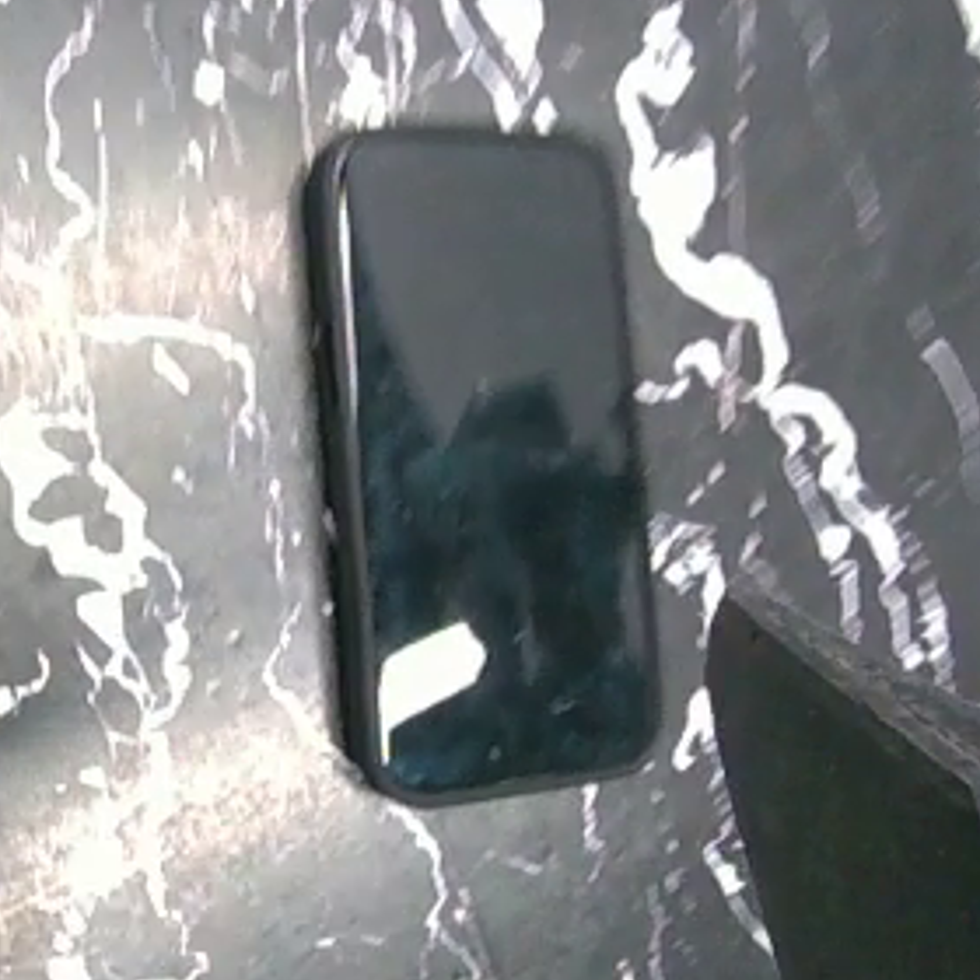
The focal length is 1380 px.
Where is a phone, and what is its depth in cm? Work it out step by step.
Position in the image: (467, 264)
Opposite edges: (457, 132), (507, 788)
Size in the image = sqrt((507 - 457)^2 + (788 - 132)^2) = 658 px
True size ≈ 14.8 cm
Depth = focal length * true size / size in the image = 1380 * 14.8 / 658 = 31.0 cm
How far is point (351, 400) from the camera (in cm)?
29.8
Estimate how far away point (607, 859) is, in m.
0.32
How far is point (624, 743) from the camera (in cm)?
31.2
